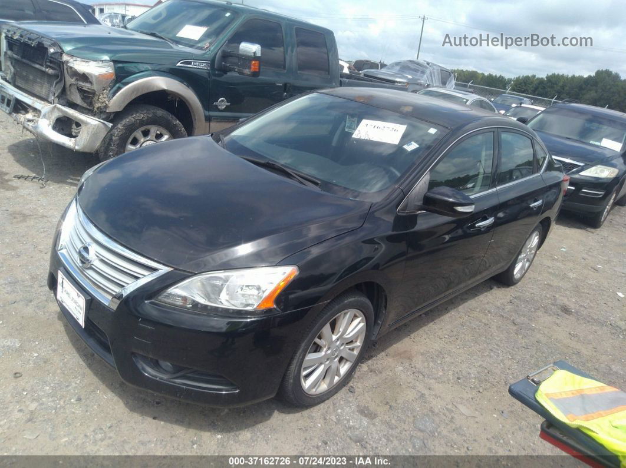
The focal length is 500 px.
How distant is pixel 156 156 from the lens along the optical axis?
3.31 meters

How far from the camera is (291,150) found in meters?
3.46

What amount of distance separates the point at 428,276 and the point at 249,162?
1.41 metres

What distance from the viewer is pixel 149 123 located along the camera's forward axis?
535cm

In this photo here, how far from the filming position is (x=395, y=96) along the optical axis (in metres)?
3.99

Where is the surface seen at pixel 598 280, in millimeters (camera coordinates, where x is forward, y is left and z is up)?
(5781, -3298, -538)

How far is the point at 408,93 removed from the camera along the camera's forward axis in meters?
4.36

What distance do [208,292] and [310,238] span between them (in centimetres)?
58

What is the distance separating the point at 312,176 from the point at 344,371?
121cm

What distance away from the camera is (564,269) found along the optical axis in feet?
19.5

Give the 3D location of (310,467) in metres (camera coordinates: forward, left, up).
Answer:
(2.48, 0.01, -1.16)

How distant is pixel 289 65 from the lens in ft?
21.3

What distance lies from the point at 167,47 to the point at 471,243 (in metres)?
3.95

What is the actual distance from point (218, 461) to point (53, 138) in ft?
12.7

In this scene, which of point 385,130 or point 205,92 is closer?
point 385,130

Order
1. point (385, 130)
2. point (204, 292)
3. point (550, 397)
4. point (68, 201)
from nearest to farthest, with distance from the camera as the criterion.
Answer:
1. point (550, 397)
2. point (204, 292)
3. point (385, 130)
4. point (68, 201)

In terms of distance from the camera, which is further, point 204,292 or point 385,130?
point 385,130

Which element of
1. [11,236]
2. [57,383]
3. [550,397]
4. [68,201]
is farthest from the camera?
[68,201]

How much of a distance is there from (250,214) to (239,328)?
642 millimetres

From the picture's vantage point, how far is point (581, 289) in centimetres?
540

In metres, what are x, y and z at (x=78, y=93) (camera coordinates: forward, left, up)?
(4.98, 2.33, 1.39)

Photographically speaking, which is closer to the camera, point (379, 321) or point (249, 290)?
point (249, 290)

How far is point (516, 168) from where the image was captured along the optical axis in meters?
4.20
